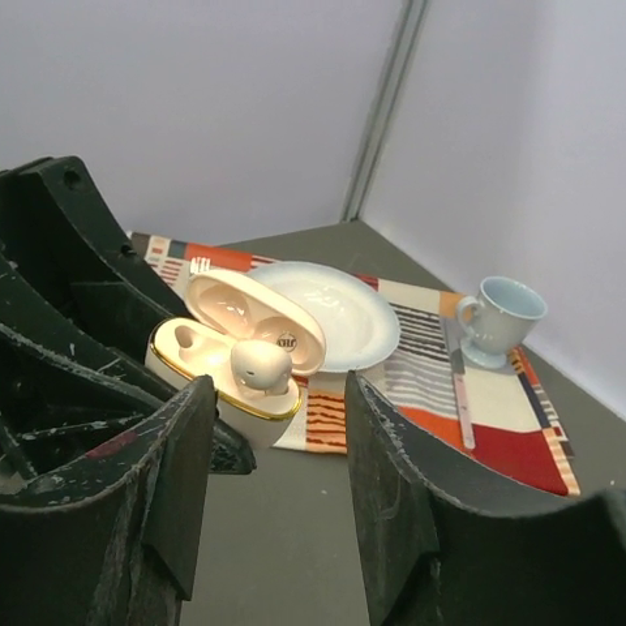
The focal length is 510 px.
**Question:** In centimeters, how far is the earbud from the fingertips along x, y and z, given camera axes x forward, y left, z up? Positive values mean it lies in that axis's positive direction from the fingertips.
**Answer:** (0.4, 0.6, 0.6)

